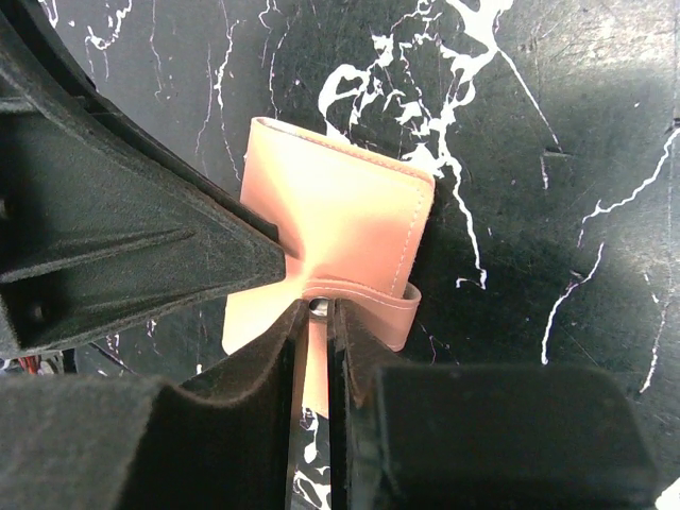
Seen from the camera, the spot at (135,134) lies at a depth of 13 cm.
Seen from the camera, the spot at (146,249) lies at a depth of 12 cm.
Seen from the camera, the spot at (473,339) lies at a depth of 15 cm.
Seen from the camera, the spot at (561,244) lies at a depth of 13 cm.
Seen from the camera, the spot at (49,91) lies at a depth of 9 cm.
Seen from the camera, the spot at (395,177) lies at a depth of 13 cm.
